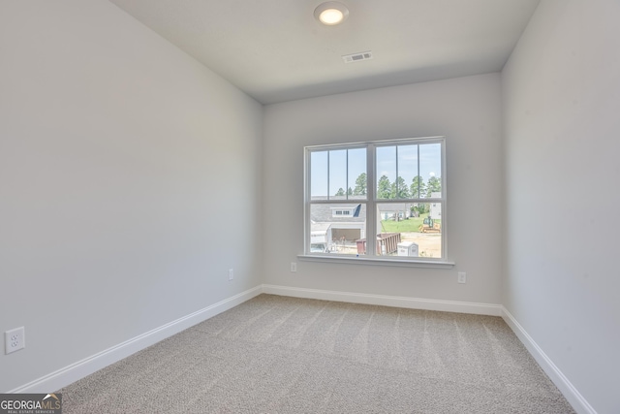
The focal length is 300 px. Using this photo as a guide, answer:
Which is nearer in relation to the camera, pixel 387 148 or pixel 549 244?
pixel 549 244

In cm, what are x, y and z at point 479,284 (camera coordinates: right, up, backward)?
(182, -84, -321)

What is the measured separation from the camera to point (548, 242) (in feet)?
6.74

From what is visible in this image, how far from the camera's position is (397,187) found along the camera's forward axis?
3.59 meters

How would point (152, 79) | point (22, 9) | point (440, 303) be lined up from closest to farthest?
point (22, 9) → point (152, 79) → point (440, 303)

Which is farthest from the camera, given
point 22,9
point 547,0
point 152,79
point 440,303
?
point 440,303

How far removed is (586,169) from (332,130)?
2633 mm

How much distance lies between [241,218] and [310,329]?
158 cm

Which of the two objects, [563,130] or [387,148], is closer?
[563,130]

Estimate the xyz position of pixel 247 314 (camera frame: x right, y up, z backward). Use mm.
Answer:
(-674, -1159, -3207)

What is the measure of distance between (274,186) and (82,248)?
2.40 m

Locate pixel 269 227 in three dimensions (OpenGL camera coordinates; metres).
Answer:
(-0.55, -0.28, -4.09)

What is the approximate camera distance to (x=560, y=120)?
6.17 feet

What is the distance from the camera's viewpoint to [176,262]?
2736 mm

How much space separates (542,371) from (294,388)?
1.71 m

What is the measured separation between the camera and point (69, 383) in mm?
1883

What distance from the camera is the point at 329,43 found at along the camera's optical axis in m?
2.63

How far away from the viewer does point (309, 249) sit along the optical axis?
13.0 feet

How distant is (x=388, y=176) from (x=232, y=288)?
230 centimetres

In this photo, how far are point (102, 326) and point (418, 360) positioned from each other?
2305 mm

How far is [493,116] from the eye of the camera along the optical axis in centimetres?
318

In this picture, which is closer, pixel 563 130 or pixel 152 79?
pixel 563 130

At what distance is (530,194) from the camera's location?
2.38m
